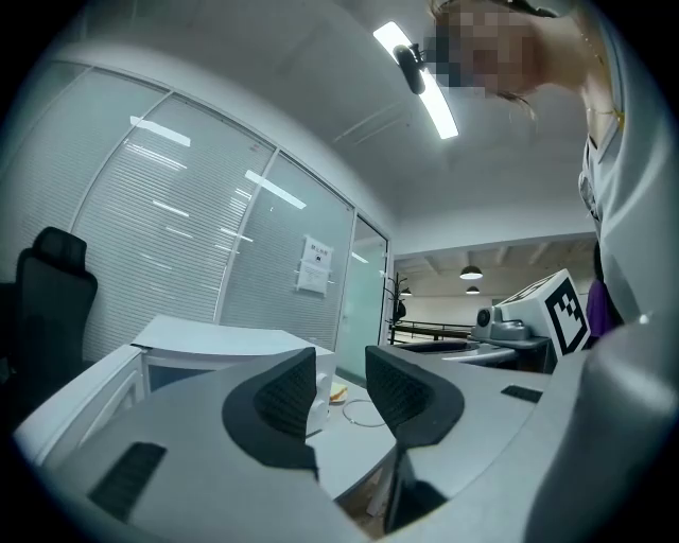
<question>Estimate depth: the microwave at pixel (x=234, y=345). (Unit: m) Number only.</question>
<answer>0.30</answer>
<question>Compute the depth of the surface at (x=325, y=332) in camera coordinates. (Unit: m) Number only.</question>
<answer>1.41</answer>
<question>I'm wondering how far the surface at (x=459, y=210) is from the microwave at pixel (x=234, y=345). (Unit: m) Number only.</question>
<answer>2.68</answer>
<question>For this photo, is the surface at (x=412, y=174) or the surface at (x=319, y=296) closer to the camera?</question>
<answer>surface at (x=319, y=296)</answer>
